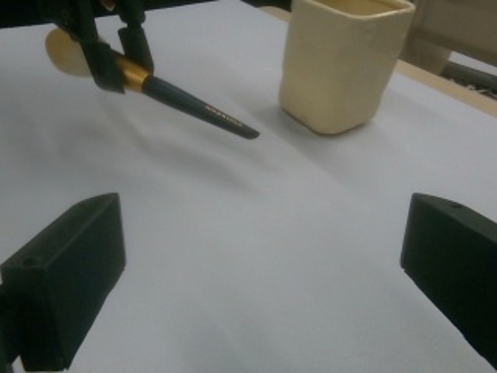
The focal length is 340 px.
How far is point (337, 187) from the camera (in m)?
0.273
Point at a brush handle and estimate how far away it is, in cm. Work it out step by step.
Pixel: (159, 89)
Edge pixels: (143, 81), (256, 138)
Apparent size = √((256 − 143)² + (138 − 81)²) = 127 px
Physical size ≈ 10.1 cm
Depth = focal length × physical size ÷ apparent size = 340 × 10.1 ÷ 127 = 27.0 cm
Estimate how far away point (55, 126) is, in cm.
31.5
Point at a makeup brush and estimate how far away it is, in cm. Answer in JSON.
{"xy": [62, 48], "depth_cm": 26.5}
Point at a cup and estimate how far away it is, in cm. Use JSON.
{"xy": [347, 34], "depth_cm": 25.5}
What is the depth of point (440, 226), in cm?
8.3
